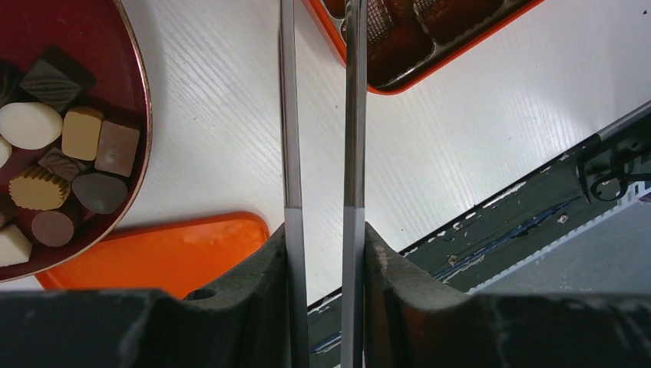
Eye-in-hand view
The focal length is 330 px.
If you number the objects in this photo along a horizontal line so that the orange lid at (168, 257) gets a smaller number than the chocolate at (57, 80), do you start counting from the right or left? right
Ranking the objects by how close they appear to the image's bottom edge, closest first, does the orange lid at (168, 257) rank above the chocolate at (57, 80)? yes
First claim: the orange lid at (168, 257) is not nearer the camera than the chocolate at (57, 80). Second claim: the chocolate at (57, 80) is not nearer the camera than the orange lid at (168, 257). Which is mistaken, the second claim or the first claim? the second claim
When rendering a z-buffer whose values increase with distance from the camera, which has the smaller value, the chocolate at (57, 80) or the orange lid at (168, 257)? the chocolate
